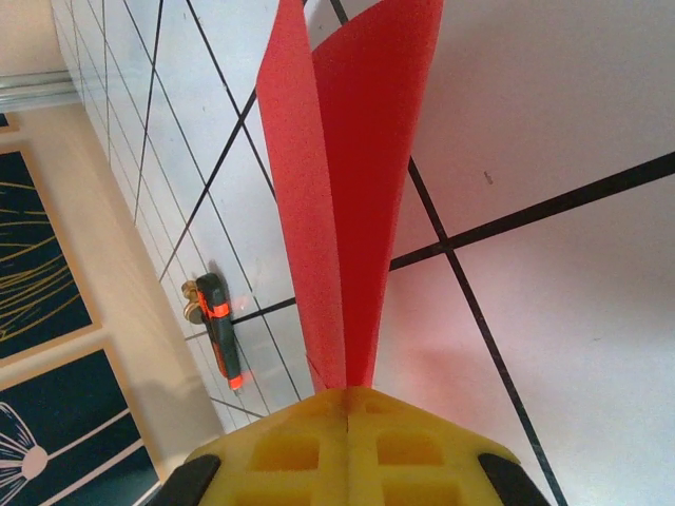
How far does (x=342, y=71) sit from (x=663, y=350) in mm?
113

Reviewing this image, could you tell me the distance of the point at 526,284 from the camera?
0.114m

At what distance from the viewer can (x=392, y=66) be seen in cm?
11.6

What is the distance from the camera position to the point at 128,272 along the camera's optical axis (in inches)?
27.59

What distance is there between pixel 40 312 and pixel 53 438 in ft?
0.618

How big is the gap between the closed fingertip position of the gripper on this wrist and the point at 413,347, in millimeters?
79

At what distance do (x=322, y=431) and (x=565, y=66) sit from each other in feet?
0.290

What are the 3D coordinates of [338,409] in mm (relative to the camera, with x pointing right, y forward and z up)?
(0, 78, -29)

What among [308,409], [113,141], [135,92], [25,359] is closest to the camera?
[308,409]

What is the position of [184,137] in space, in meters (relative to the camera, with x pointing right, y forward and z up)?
(-0.114, 0.310, 0.090)

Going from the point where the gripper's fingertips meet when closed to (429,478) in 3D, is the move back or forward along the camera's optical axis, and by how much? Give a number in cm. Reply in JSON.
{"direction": "back", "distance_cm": 3.6}

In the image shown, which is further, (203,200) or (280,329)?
(203,200)

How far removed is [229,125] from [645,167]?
0.204m

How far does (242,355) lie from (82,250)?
1.459 feet

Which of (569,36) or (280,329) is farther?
(280,329)

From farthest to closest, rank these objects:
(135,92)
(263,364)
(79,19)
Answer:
(79,19)
(135,92)
(263,364)

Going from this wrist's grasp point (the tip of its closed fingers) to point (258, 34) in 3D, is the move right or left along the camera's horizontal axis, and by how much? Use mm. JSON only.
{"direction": "left", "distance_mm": 36}

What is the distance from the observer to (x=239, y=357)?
406mm

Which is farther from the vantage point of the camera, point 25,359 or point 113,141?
point 25,359

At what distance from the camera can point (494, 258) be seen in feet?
0.394

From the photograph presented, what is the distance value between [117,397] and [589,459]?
0.705m

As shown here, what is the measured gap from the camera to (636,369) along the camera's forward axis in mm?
98

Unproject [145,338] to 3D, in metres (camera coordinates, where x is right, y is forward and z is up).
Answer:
(-0.320, 0.691, -0.136)

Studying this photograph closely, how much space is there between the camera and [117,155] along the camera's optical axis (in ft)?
1.865

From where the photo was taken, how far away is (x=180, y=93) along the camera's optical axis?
0.926 feet

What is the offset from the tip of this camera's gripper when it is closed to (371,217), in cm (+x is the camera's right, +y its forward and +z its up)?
(0.9, 4.2, 4.7)

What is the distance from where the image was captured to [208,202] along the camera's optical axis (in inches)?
12.43
